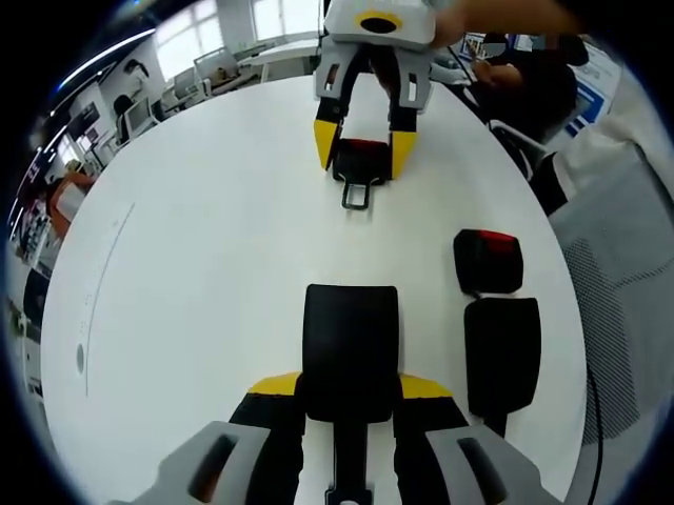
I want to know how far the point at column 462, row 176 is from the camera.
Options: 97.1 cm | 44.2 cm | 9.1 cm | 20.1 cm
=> 20.1 cm
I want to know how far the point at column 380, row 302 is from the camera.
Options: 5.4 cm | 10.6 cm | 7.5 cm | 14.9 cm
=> 10.6 cm
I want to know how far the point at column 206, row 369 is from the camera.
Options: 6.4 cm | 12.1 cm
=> 12.1 cm
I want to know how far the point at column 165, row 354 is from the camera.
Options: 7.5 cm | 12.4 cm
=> 12.4 cm
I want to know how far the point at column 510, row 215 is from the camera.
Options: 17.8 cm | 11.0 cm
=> 17.8 cm
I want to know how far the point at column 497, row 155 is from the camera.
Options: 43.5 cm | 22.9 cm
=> 22.9 cm
